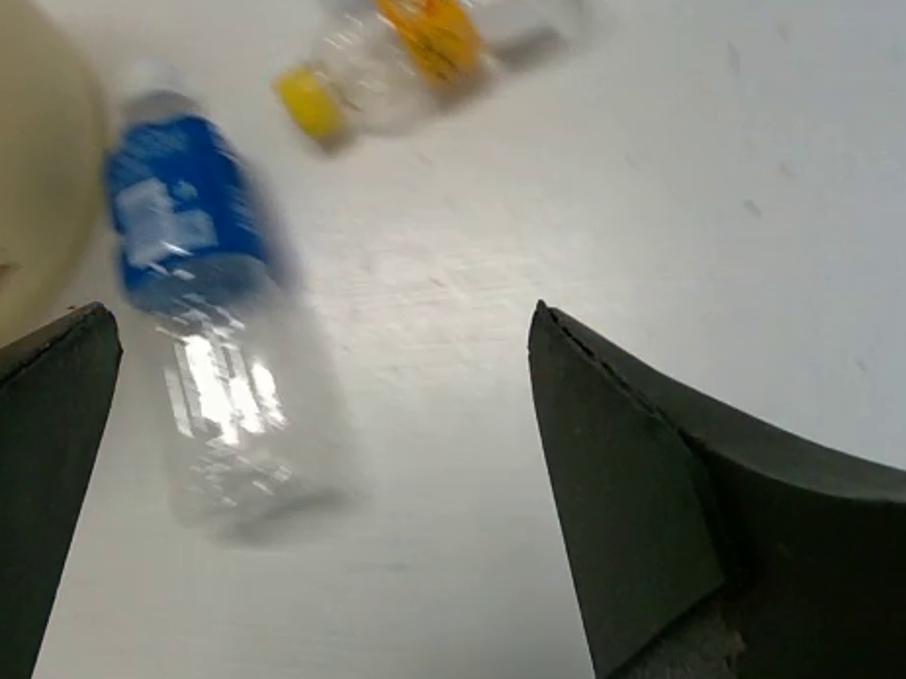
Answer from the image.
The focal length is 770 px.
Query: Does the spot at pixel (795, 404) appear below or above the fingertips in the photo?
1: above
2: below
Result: 2
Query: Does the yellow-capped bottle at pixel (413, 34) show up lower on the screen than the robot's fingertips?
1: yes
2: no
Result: 2
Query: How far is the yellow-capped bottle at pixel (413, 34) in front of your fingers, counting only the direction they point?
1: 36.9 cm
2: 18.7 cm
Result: 2
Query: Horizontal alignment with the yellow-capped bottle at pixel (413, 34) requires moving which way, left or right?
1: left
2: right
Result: 2
